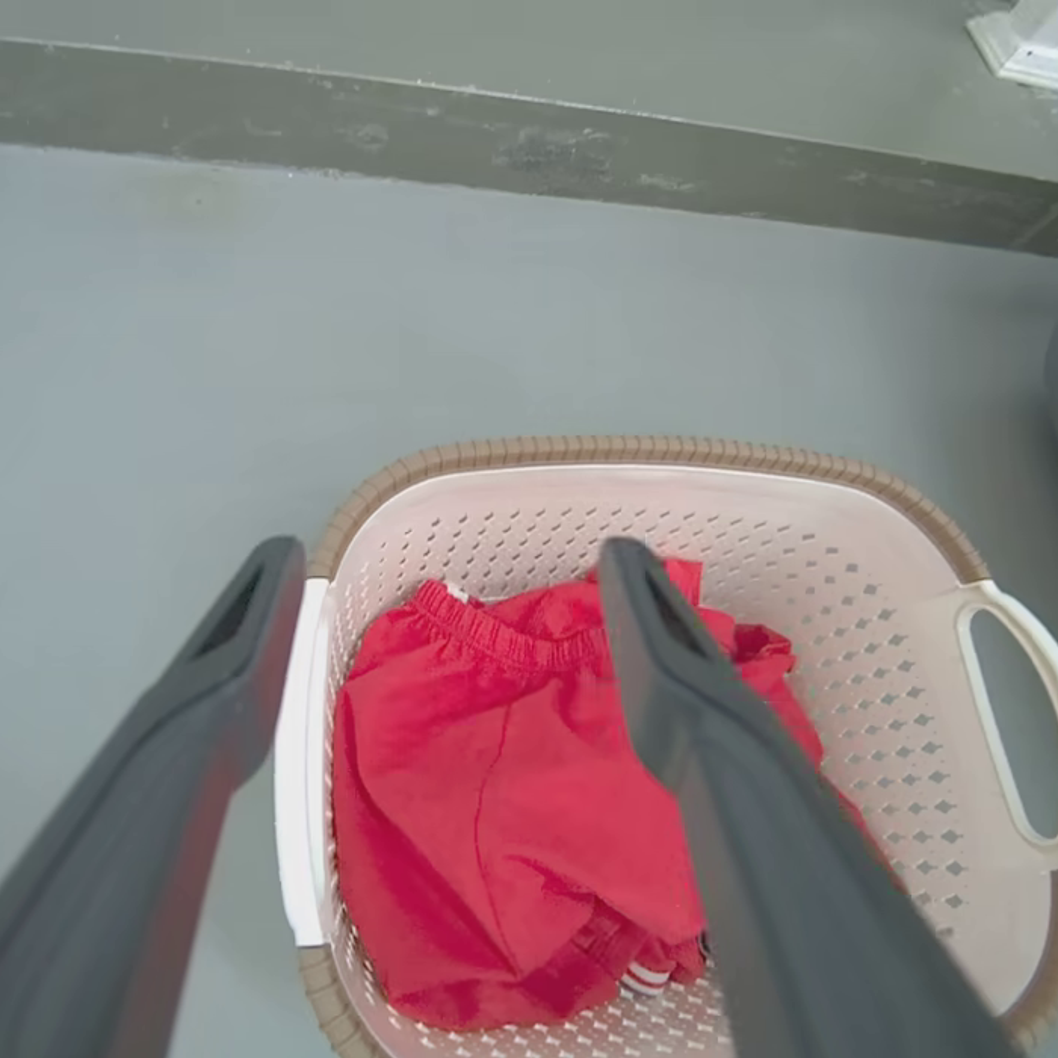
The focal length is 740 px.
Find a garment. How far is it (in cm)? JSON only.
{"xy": [519, 881], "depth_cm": 26.5}
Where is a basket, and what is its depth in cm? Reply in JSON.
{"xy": [841, 564], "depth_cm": 33.8}
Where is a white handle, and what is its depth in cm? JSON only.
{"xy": [981, 599], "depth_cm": 29.2}
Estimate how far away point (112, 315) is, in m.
0.434
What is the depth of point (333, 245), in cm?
47.7
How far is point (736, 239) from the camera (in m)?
0.539
